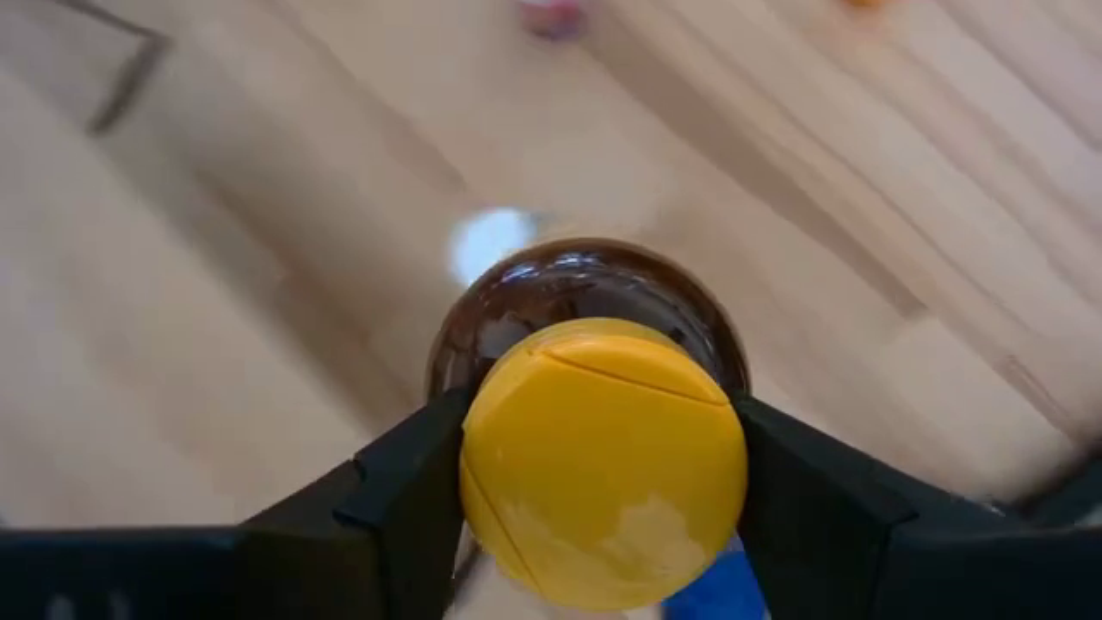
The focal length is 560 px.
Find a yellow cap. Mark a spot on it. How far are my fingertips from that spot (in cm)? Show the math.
Where the fingertips would meet: at (602, 410), depth ≈ 10.9 cm
Yellow cap: at (603, 467), depth ≈ 8.5 cm
Ahead = object depth - fingertip depth = 8.5 - 10.9 = -2.4 cm
Right of the fingertips ≈ -0.2 cm
Down from the fingertips ≈ 0.5 cm
Distance = √(ahead² + right² + down²) = √((-2.4)² + (-0.2)² + 0.5²) = 2.5 cm
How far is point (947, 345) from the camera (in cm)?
32.8
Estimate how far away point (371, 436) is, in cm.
24.4
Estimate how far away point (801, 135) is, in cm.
32.9
